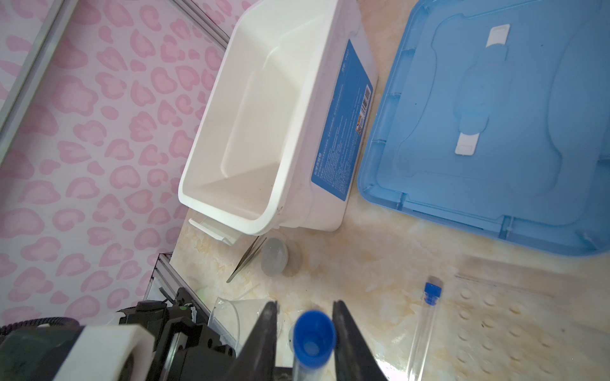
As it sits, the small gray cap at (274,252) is 0.7 inches tall.
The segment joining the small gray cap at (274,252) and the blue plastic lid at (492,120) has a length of 14.1 inches.
